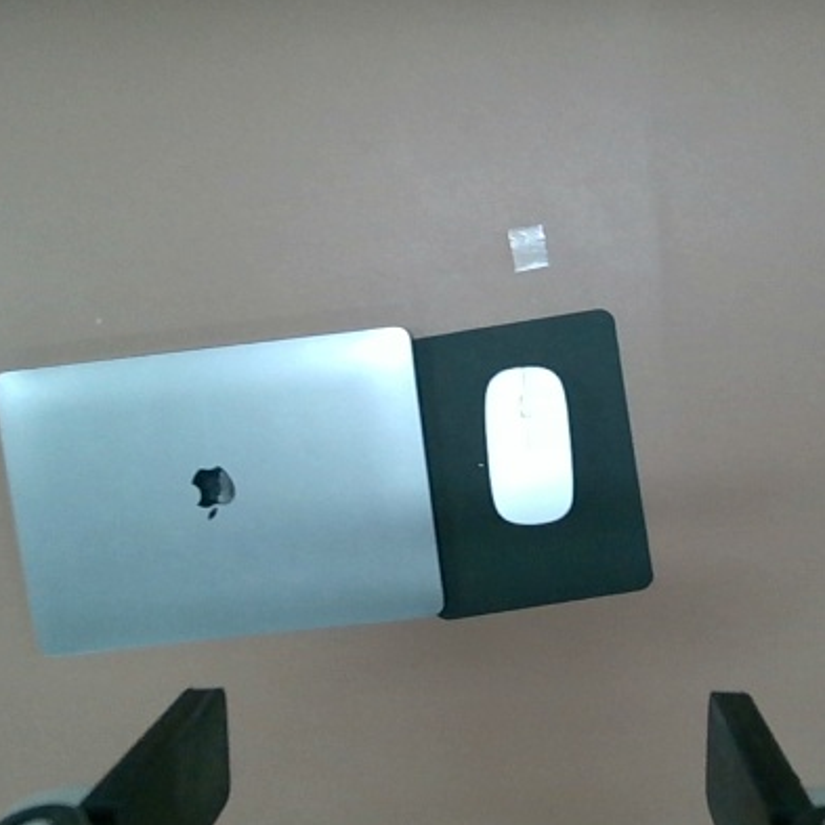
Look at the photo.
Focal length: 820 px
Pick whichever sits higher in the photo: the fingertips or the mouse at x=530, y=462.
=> The mouse at x=530, y=462.
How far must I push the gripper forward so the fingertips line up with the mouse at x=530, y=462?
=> 16.7 in.
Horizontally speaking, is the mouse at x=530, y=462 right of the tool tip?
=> Yes.
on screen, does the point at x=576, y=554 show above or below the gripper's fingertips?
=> Above.
